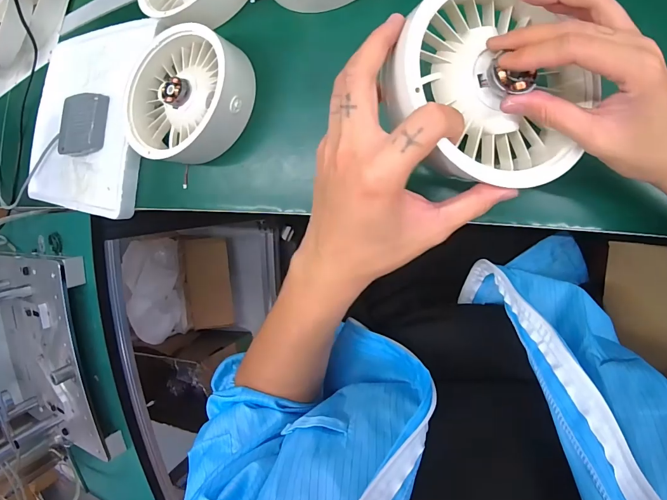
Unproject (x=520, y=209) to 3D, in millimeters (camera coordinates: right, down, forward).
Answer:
(165, -36, 316)

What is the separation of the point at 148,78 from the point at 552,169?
419 millimetres

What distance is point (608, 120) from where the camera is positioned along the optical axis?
0.552 ft

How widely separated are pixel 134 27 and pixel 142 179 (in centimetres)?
20.5

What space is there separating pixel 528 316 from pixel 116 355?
21.92 inches

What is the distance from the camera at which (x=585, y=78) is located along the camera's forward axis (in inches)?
8.11

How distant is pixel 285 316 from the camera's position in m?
0.30

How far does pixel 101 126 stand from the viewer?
16.65 inches

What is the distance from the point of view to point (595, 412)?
0.564ft

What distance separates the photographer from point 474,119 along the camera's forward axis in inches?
9.02

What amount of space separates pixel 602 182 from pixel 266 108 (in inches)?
13.23

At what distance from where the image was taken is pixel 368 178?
199mm

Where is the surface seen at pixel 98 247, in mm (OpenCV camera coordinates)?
(-341, -1, 486)

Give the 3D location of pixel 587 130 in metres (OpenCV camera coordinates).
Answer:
(0.142, -0.069, 0.180)

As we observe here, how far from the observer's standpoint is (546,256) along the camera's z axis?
1.368 ft

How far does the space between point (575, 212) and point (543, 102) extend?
0.16 m

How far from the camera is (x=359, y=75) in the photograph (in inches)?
7.90

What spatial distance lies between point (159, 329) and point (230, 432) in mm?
692
